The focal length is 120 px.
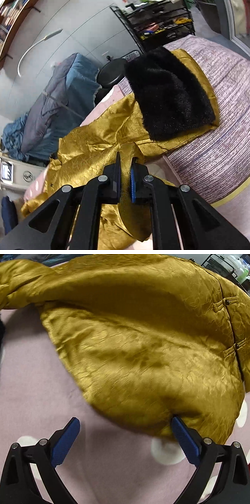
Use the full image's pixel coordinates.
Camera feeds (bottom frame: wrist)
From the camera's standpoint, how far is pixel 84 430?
108mm

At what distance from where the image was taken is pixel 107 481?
0.096 m

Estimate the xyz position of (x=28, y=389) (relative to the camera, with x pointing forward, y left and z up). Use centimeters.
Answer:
(10.2, 11.0, -1.0)

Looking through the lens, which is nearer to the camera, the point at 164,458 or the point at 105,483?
the point at 105,483

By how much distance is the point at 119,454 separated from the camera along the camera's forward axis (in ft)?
0.355

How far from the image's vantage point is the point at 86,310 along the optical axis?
12.2 centimetres

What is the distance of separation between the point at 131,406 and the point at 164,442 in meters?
0.065

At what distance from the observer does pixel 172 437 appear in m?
0.112

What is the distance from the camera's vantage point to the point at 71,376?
0.384 feet

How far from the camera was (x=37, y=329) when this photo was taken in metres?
0.120

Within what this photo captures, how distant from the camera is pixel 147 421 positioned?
0.356 ft

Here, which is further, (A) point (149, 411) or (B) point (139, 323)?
(B) point (139, 323)

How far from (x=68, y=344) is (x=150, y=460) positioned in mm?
157

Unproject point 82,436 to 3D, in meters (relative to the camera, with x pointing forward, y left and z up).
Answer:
(0.106, 0.044, -0.059)

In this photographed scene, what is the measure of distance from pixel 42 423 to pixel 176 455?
0.543ft

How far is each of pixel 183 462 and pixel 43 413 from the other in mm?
186
